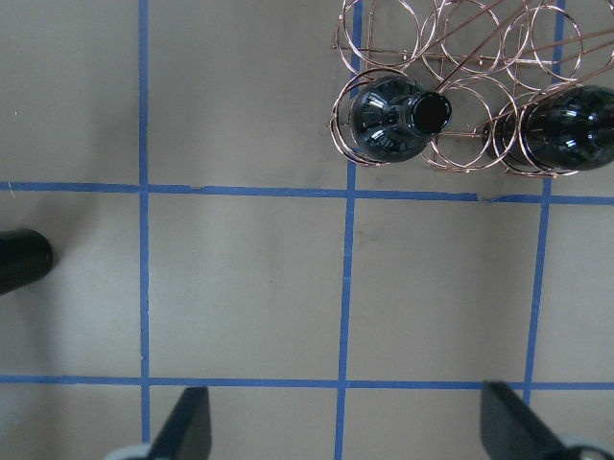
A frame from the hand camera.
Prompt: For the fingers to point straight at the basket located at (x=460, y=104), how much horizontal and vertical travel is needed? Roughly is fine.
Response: 162 millimeters to the right, 170 millimeters up

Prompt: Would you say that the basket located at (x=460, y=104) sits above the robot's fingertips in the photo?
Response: Yes

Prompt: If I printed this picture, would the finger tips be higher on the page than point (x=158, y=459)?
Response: Yes

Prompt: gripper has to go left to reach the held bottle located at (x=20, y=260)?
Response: Yes

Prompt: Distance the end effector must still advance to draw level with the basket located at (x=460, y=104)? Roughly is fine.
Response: 372 millimeters

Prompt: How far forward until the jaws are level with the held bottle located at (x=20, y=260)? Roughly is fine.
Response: 312 millimeters

